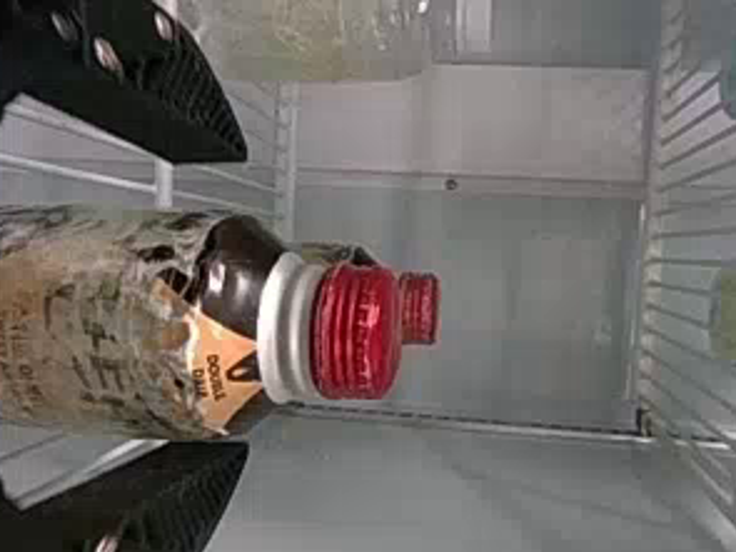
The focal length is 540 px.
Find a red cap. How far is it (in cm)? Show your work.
Position in the image: (355, 330)
Endpoints: (356, 268), (356, 398)
Size in pixels = 398 − 268 = 130 px
Real size ≈ 3.5 cm
Distance from the camera = focal length × real size ÷ size in pixels = 540 × 3.5 ÷ 130 = 14.5 cm
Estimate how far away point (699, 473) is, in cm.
30.5
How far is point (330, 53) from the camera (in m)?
0.268
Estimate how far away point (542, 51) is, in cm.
41.7
